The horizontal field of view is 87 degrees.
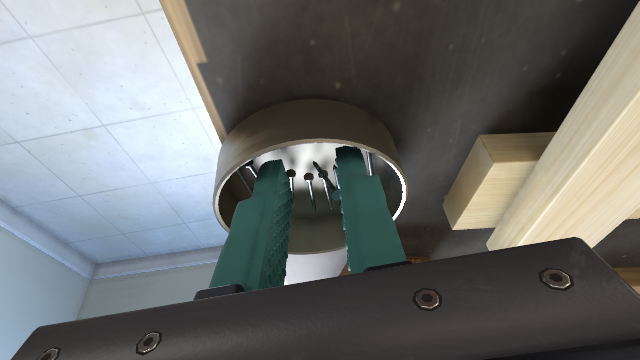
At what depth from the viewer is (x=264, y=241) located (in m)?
0.101

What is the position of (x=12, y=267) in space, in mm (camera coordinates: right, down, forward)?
(-1435, 408, 1588)

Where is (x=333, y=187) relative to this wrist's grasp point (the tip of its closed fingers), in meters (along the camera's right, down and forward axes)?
(0.008, 0.006, -0.022)

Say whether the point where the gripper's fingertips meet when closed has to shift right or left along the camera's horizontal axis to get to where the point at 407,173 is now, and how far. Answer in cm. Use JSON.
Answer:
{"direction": "right", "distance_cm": 4.8}

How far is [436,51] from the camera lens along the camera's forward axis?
4.81 inches

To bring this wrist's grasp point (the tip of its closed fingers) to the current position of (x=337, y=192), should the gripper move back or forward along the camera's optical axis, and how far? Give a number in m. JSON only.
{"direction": "back", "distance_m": 0.025}

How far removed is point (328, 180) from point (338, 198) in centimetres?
1.1

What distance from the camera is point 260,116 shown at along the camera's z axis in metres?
0.130

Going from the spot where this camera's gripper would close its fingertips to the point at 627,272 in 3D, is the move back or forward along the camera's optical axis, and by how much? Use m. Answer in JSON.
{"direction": "forward", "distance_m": 0.150}

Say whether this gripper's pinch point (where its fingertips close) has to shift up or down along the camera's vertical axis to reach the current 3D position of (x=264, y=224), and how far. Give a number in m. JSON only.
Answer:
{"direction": "down", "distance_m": 0.018}

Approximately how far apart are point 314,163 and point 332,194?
2.7 cm

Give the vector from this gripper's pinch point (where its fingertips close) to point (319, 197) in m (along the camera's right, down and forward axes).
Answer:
(0.003, 0.013, 0.026)

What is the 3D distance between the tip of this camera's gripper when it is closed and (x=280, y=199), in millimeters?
30

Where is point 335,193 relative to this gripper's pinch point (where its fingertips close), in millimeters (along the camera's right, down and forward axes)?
(9, 9, -25)

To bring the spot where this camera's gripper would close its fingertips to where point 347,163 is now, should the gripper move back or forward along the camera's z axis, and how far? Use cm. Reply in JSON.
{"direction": "back", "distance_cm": 2.2}

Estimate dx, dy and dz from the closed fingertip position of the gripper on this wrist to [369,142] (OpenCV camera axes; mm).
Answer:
(21, -10, -28)

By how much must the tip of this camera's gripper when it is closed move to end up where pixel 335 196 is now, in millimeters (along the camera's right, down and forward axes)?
(9, 10, -25)

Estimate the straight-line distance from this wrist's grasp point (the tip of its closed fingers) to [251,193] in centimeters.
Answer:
3.4

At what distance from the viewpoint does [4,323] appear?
151.3cm
